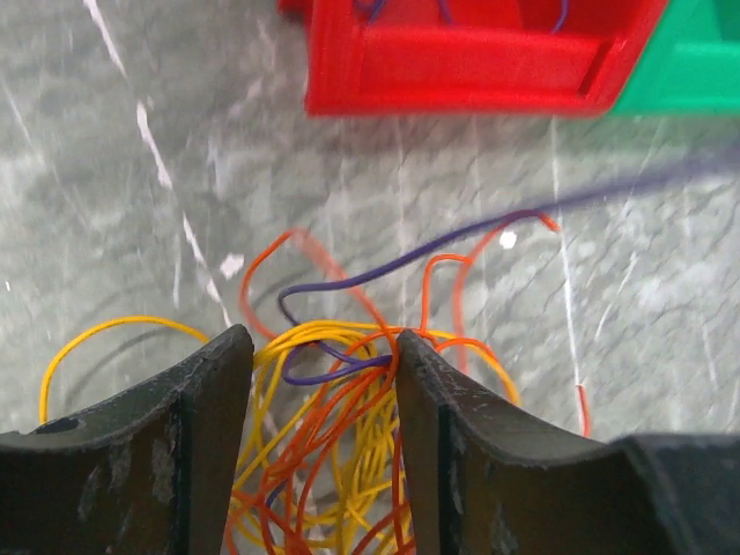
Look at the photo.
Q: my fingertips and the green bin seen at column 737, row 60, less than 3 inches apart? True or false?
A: false
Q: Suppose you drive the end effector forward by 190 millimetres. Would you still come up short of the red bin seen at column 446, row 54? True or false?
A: false
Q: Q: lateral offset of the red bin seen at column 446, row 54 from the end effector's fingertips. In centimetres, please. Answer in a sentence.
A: For the fingers to line up with the red bin seen at column 446, row 54, the hand should shift 3.9 centimetres to the right.
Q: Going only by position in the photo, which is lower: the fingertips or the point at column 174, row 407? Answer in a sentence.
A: The point at column 174, row 407 is lower in the photo.
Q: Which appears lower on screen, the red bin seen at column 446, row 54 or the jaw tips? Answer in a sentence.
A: The jaw tips are lower in the photo.
